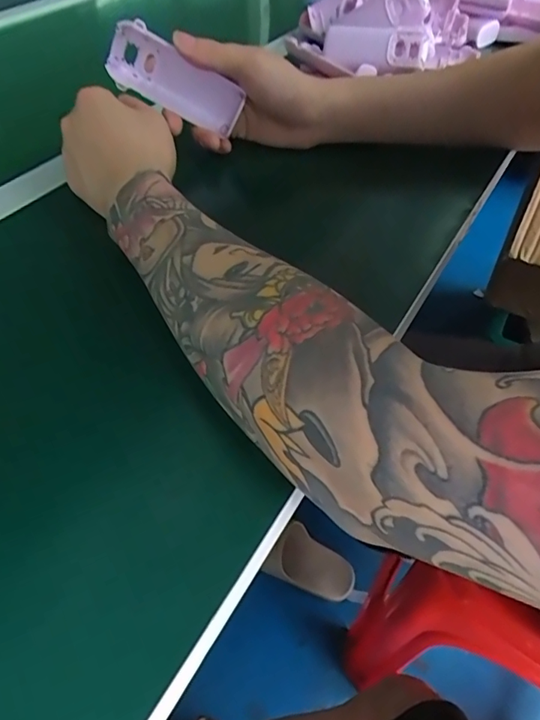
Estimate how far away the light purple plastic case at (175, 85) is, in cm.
37.6
